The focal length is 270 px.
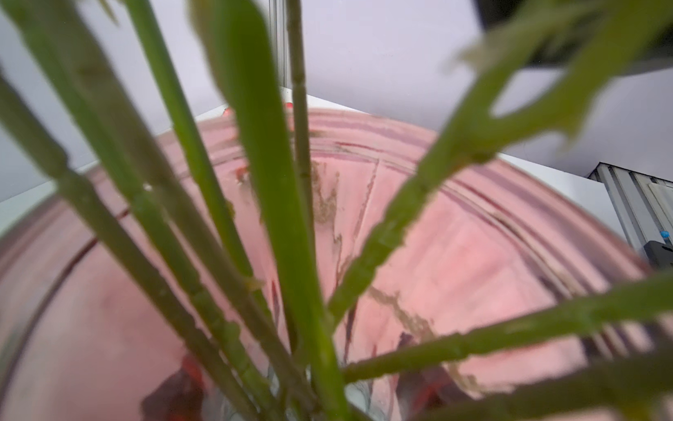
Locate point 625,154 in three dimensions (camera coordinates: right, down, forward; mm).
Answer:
(520, -97, 534)

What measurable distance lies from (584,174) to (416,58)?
1.303 ft

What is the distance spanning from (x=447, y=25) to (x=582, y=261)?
1.919ft

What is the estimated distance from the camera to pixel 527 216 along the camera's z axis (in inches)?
4.16

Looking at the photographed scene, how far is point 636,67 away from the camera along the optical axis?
0.085 m

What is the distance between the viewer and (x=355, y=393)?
0.794 ft

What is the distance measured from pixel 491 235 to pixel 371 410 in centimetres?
9.8

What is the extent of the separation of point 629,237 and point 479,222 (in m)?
0.456

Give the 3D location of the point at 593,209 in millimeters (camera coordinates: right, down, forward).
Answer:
(398, -4, 460)

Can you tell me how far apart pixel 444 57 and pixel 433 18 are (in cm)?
7.4

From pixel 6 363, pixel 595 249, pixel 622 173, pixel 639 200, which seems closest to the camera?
pixel 6 363

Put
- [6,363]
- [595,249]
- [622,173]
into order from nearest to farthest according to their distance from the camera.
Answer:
[6,363]
[595,249]
[622,173]

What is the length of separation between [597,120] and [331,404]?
679mm

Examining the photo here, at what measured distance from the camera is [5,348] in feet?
0.201

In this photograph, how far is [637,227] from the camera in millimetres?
433

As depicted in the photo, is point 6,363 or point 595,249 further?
point 595,249

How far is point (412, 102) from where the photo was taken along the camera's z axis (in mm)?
650

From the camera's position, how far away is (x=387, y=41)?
1.991 ft

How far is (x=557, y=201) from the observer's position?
0.332ft

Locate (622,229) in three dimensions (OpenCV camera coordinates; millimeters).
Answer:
(413, 24, 433)

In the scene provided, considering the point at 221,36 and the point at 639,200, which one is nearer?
the point at 221,36

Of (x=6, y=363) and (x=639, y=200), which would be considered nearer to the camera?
(x=6, y=363)

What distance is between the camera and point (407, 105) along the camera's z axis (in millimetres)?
658
